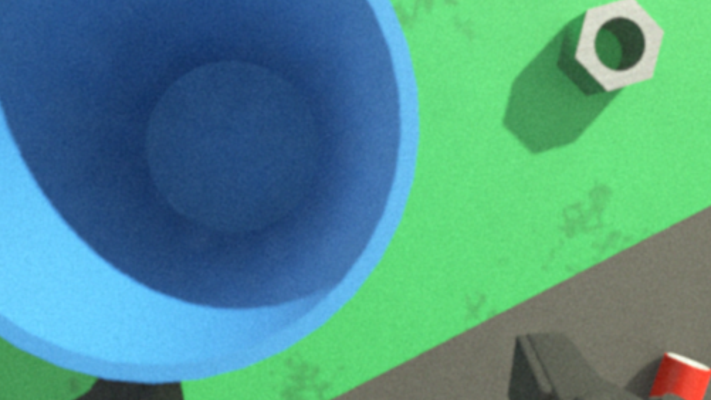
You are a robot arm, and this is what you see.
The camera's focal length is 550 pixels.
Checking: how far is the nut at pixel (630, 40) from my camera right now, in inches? About 7.0 inches.
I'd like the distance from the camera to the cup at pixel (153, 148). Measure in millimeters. 170 millimeters or so.
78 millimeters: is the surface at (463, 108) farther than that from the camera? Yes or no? Yes.
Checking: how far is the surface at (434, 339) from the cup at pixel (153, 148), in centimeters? 11.1 centimeters or so.
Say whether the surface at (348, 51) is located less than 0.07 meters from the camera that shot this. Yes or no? No.
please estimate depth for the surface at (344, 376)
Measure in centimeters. Somewhere near 18.3 centimeters.
